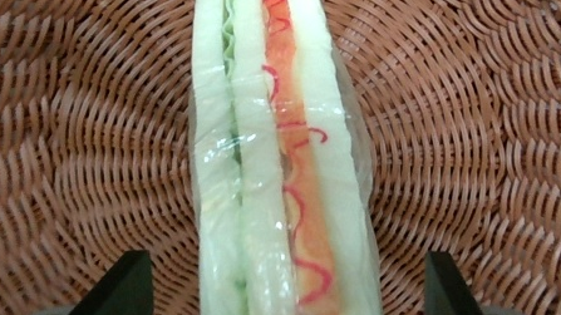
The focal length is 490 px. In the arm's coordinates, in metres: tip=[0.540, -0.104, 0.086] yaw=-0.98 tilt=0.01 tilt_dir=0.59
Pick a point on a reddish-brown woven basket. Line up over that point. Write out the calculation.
Reddish-brown woven basket: at (471, 29)
Going straight down, the gripper lands at: (292, 261)
Gap right in the image ≈ 0.079 m
Gap up in the image ≈ 0.076 m
Image right, in the arm's axes = (cos(yaw), sin(yaw)) = (cos(-0.98), sin(-0.98)) = (0.557, -0.830)
Image up, in the arm's axes = (-sin(yaw), cos(yaw)) = (0.830, 0.557)
Move = gap right × image right + gap up × image up = 0.079 × (0.557, -0.830) + 0.076 × (0.830, 0.557) = (0.107, -0.023) m
New position = tip + move = (0.540, -0.104) + (0.107, -0.023) = (0.647, -0.127) m
Distance to move = √(0.107² + (-0.023)²) = 0.109 m
Lined up already (within 0.02 m)? 0.109 ≥ 0.02, so no
